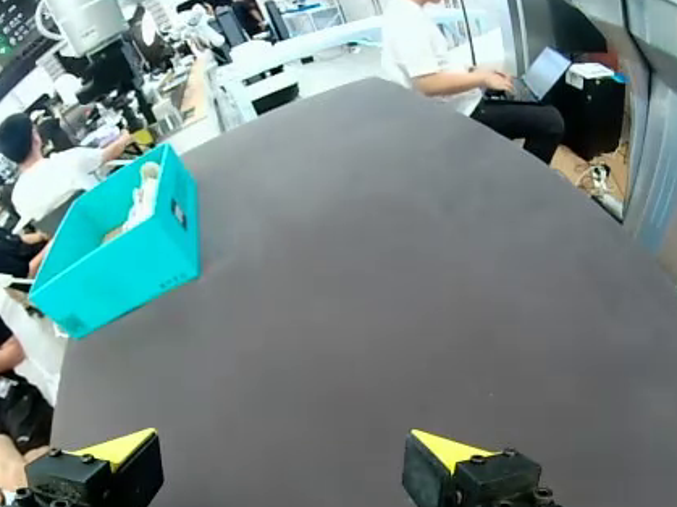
Input: Guess how far the surface at 252,388 is from the lens.
Output: 14.2 in, roughly.
Input: Pick the nearer of the surface at 185,141 and the surface at 537,141.
Output: The surface at 537,141 is nearer.
Input: How long would a straight line from the surface at 537,141 to the surface at 63,344 be?
Output: Roughly 115.2 in in a straight line.
Input: What's the depth to the surface at 428,372?
Output: Around 13.1 in.
